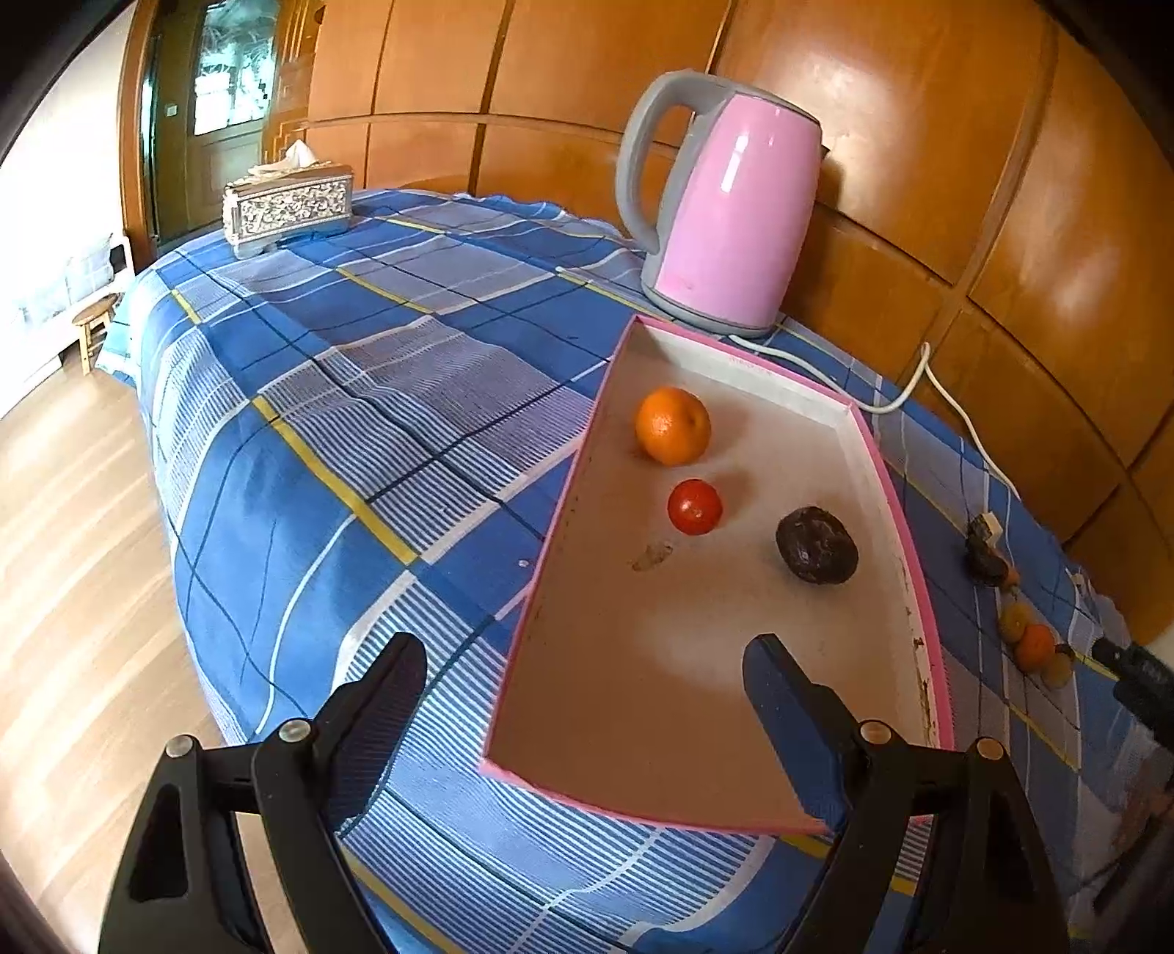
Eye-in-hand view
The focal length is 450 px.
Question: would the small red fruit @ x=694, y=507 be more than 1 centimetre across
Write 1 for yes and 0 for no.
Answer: 1

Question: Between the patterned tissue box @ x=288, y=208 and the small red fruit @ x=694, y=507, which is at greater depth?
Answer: The patterned tissue box.

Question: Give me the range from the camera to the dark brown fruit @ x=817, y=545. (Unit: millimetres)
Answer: Roughly 193 millimetres from the viewpoint.

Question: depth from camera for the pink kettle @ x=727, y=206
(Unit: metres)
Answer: Depth: 0.304 metres.

